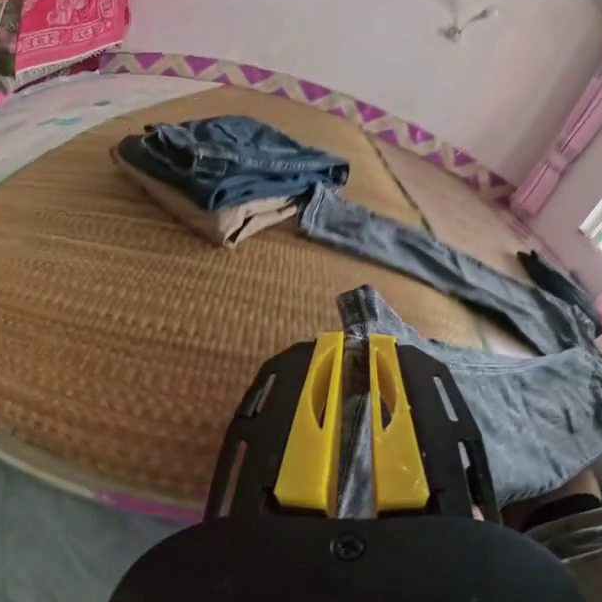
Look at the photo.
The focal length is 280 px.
pixel column 484, row 113 camera range (m):
2.31
spatial distance pixel column 248, row 251 to pixel column 237, row 388 (m):
0.36
pixel column 457, row 99 to pixel column 565, row 146 straight line (m):
1.39
far object pixel column 565, row 146 vs pixel column 248, row 251:
pixel column 565, row 146
measured distance pixel column 484, row 113 to pixel column 401, row 83 (m):
1.02
pixel column 401, row 83 observed depth (m):
2.24
pixel column 237, row 388 depth (m):
0.45
